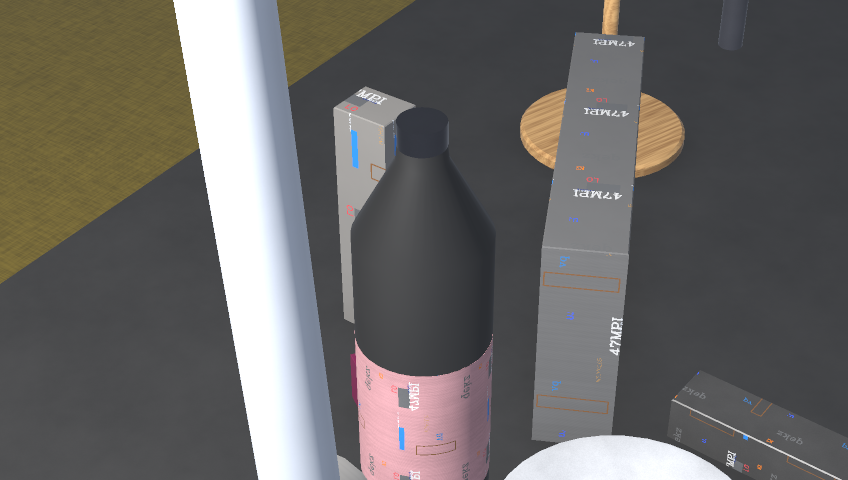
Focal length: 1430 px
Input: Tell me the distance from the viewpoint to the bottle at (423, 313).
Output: About 84.3 cm.
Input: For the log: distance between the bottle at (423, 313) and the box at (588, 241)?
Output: Best guess: 15.6 cm.
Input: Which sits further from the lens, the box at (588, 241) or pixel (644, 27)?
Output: Farther: pixel (644, 27)
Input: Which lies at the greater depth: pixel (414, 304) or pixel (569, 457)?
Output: Pixel (569, 457) is more distant.
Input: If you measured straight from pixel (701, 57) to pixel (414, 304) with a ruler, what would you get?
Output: Roughly 76.7 cm in a straight line.
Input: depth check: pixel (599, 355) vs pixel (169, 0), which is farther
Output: Pixel (169, 0), I'd say.
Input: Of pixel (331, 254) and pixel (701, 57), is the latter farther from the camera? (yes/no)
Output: yes
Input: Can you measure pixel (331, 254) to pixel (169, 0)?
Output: It's about 187.0 cm.
